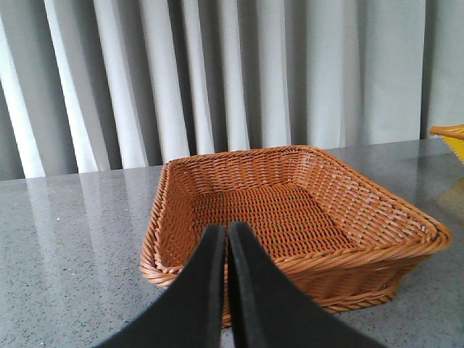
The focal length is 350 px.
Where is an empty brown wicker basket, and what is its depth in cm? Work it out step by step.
Pixel: (406, 217)
Edges: (154, 203), (445, 247)
Apparent size = √((445 - 154)² + (247 - 203)²) = 294 px
True size ≈ 26.6 cm
Distance from the camera = focal length × true size / apparent size = 350 × 26.6 / 294 = 31.7 cm
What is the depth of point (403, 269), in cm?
27.4
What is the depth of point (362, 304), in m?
0.29
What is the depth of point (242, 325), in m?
0.07
